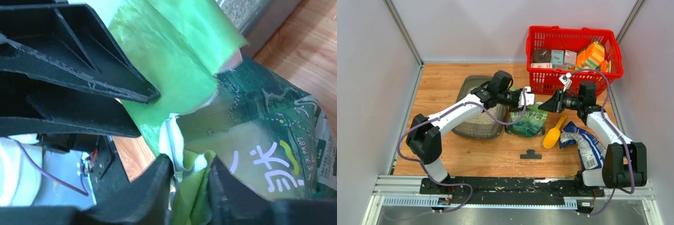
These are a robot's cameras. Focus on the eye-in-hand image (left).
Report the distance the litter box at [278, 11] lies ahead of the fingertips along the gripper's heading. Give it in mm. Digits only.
214
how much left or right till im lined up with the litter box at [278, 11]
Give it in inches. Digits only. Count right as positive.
4.3
